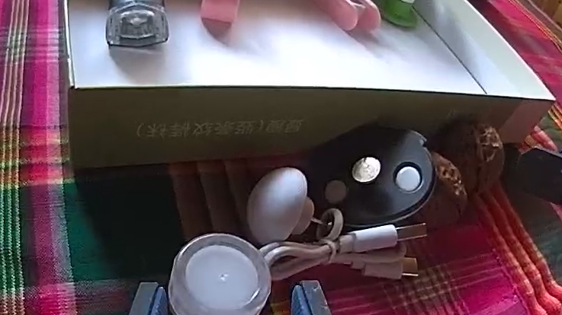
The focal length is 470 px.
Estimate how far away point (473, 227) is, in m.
0.182
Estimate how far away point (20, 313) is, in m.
0.120
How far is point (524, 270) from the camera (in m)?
0.173
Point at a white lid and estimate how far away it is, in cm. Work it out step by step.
Pixel: (221, 275)
Edges: (171, 276), (267, 300)
Apparent span = sqrt((267 - 171)^2 + (300 - 276)^2) = 99 px
Real span ≈ 2.6 cm
Distance from the camera = focal length * real span / apparent span = 470 * 2.6 / 99 = 12.3 cm
